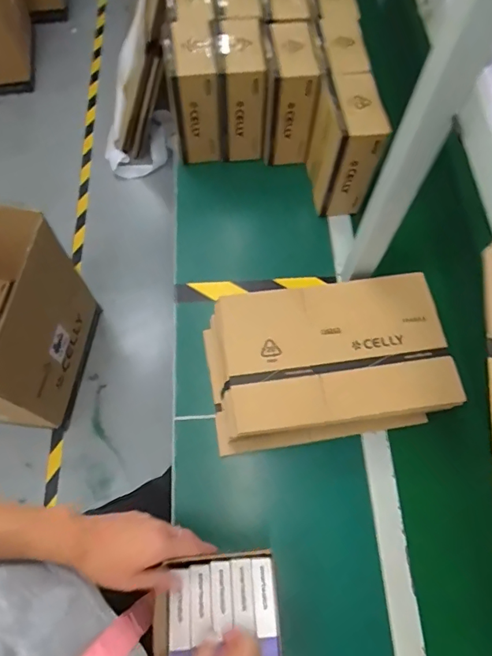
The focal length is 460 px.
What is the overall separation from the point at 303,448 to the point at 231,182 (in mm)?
615

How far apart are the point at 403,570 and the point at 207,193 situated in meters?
0.86

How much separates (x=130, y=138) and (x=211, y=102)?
1.29 m

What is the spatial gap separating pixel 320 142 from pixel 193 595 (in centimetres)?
74.5

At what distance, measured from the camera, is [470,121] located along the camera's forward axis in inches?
17.87

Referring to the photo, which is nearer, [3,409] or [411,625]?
[411,625]

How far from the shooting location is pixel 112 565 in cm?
46.2

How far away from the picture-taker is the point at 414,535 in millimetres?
923

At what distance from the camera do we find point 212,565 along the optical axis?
23.07 inches

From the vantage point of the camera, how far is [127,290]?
1877mm

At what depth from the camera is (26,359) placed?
4.251 feet

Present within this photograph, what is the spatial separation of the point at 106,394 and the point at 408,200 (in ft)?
4.16

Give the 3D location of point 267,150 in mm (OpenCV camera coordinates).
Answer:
(45, -369, 948)

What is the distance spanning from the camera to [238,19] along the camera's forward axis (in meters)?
0.86

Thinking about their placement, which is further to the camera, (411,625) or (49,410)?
(49,410)

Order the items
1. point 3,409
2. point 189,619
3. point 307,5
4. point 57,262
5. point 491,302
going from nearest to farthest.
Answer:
point 491,302
point 189,619
point 307,5
point 3,409
point 57,262

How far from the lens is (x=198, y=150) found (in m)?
0.96

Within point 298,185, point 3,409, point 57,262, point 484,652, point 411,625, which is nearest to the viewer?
point 411,625

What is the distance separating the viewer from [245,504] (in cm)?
86.6

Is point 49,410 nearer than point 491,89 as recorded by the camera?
No

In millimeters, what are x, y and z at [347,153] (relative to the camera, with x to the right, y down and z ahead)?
(170, -291, 762)

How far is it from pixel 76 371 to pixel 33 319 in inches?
11.08

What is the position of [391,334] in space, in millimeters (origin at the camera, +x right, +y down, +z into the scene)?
(224, 9, 704)
